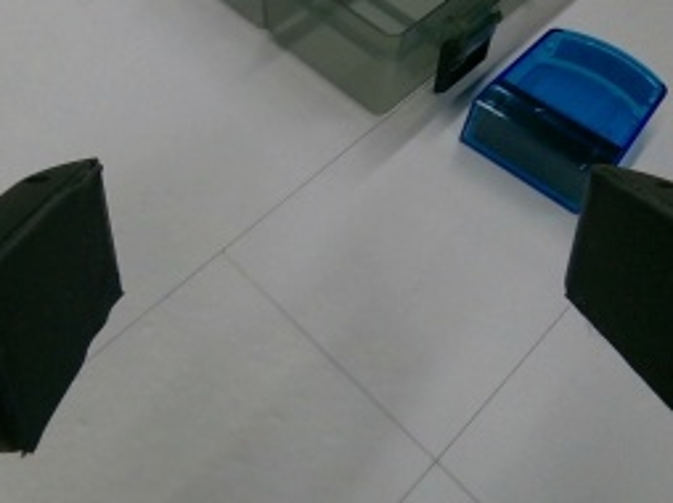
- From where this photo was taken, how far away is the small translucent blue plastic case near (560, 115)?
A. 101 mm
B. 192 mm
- B. 192 mm
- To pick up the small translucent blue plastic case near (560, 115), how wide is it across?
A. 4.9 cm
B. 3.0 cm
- A. 4.9 cm
